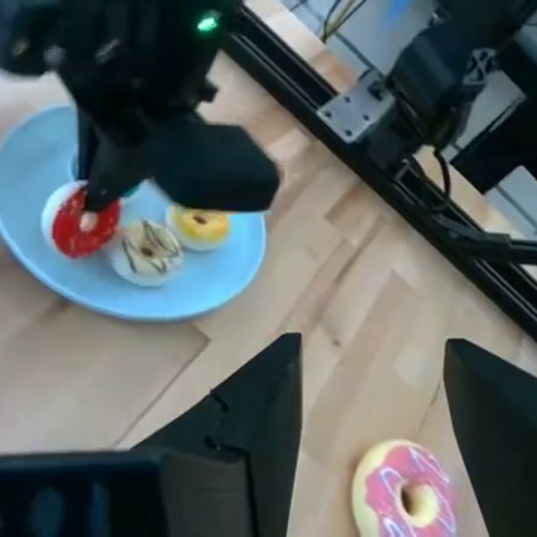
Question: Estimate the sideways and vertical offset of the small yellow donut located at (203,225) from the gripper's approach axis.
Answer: The gripper should go 4.3 inches left and 1.3 inches down.

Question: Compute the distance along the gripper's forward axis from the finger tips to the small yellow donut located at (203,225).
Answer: Still 10.0 inches.

